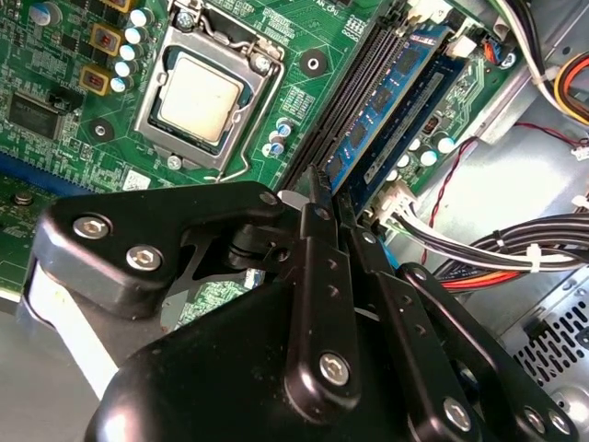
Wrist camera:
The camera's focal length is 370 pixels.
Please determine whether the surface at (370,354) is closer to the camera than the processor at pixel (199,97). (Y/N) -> Y.
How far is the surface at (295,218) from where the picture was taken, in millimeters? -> 126 mm.
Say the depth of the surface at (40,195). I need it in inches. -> 7 in.
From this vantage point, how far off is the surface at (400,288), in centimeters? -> 10 cm.
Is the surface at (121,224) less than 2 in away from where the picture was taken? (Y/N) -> N.
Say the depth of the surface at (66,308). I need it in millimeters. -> 72 mm.
